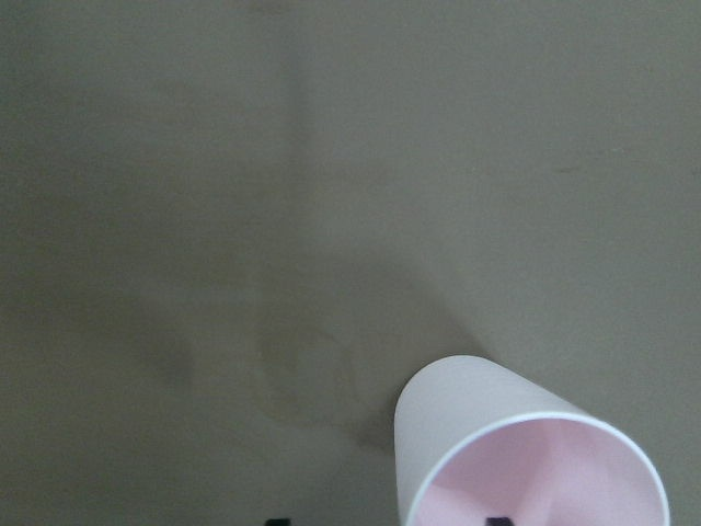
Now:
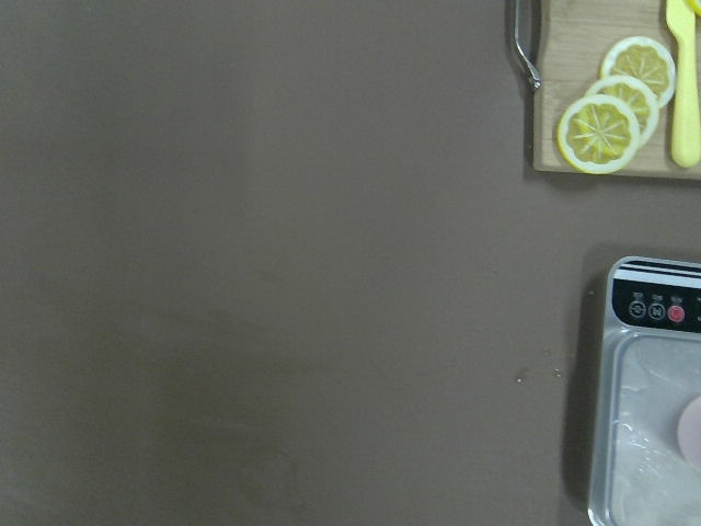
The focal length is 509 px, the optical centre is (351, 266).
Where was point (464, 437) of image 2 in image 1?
[649, 276]
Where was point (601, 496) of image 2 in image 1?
out of view
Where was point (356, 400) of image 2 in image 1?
[458, 231]
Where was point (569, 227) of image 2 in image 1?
out of view
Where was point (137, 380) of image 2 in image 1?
[49, 235]
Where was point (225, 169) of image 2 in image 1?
out of view
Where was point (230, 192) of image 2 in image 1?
out of view
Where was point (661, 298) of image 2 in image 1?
out of view
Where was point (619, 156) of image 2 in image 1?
out of view
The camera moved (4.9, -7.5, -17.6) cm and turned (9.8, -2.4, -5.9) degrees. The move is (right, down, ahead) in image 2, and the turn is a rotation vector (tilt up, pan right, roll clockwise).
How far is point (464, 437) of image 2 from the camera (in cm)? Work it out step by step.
In image 1: (649, 276)
Lens distortion: small
With the camera's turn undone = (649, 276) rotated by (-9.8, 2.4, 5.9) degrees = (679, 399)
Shift in x = 679 - 464 = 215 px
Pixels from centre = 679 - 351 = 328 px
Depth = (focal length * move right - pixels from centre * move ahead) / shift = (509 * 4.9 - 328 * (-17.6)) / 215 = (2494.1 - (-5772.8)) / 215 = 8266.9 / 215 = 38.5 cm
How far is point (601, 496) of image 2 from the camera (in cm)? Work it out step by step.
In image 1: out of view, so can't triangulate
Depth by eye: about 35.1 cm
